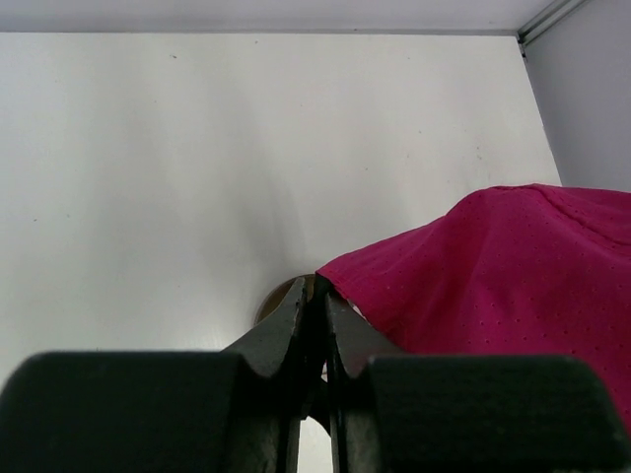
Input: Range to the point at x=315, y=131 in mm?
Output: 548 millimetres
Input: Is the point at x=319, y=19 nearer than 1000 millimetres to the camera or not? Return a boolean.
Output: true
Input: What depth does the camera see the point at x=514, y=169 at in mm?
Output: 669 millimetres
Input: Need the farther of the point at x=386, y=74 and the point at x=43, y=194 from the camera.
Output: the point at x=386, y=74
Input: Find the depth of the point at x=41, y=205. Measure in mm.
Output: 416 millimetres
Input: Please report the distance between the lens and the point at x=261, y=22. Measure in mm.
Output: 545 millimetres
